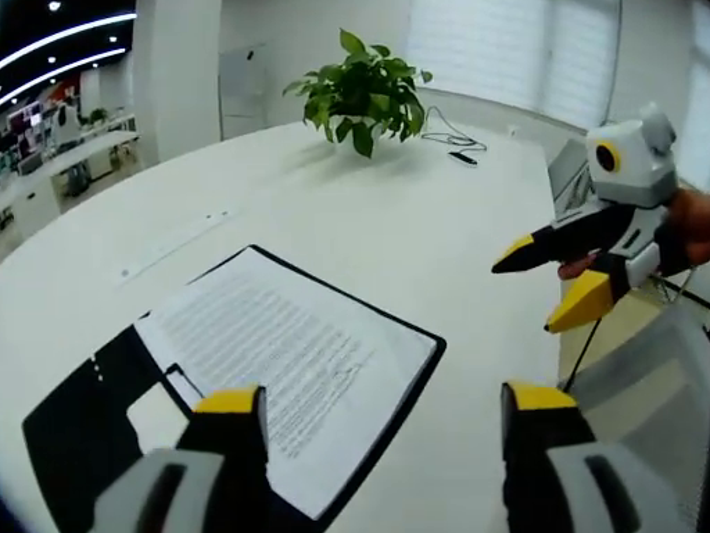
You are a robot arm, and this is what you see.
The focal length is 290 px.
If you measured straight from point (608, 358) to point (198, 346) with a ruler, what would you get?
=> around 42.6cm
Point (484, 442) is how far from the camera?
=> around 20.9cm
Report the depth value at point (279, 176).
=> around 68.7cm
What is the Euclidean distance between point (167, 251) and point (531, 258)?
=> around 51.4cm
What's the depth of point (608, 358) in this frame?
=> around 20.1cm
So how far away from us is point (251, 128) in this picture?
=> around 303.5cm
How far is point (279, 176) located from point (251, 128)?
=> around 292.6cm
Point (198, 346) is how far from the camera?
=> around 27.5cm
